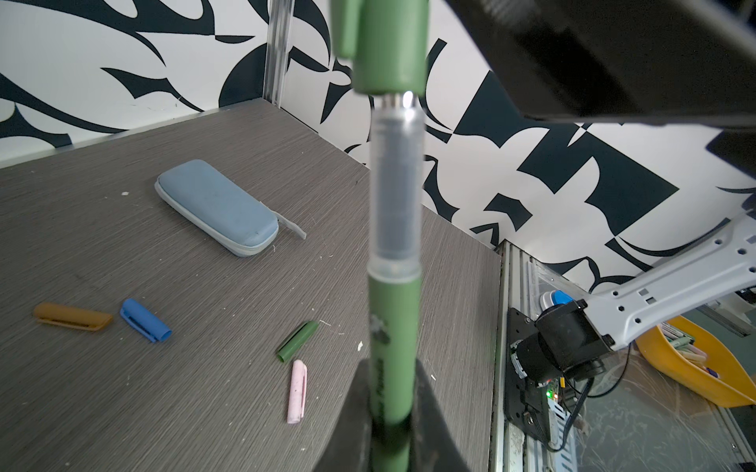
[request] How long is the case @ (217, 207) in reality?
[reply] About 17.8cm.
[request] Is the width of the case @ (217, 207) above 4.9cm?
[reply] Yes.
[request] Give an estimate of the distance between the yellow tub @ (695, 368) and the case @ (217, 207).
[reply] About 94.7cm.
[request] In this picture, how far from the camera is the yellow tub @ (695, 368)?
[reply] About 54.5cm.
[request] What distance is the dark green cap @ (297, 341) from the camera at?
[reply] About 32.7cm.
